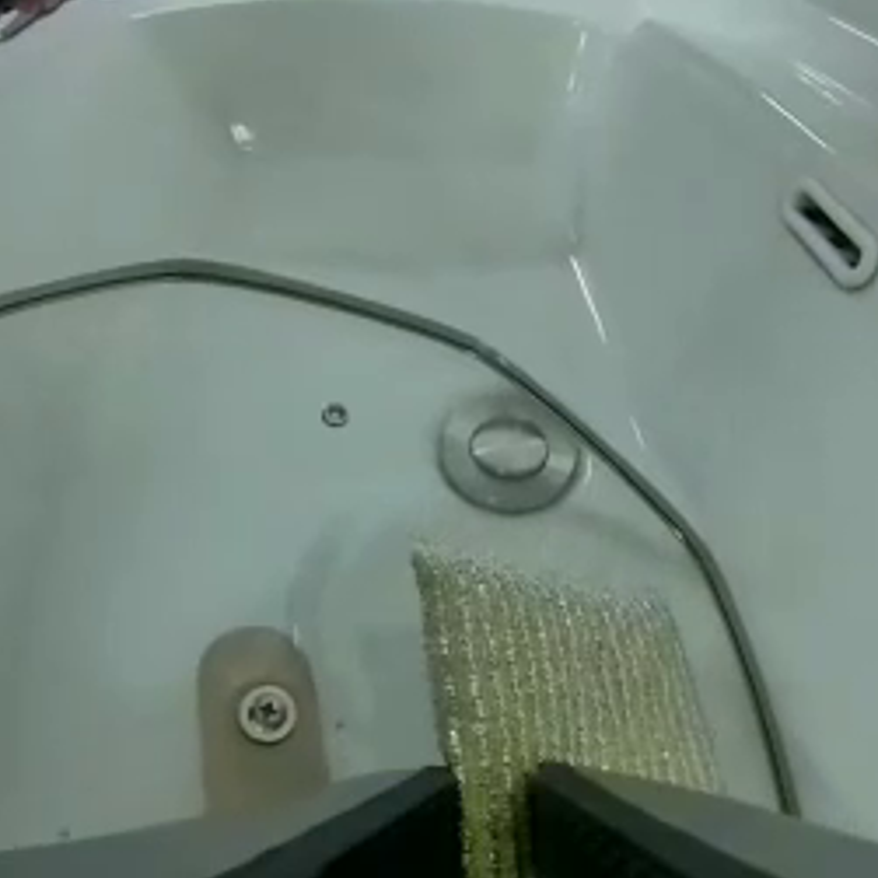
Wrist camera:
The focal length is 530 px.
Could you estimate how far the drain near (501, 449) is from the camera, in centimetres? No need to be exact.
24 centimetres
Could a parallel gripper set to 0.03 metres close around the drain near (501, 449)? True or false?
False
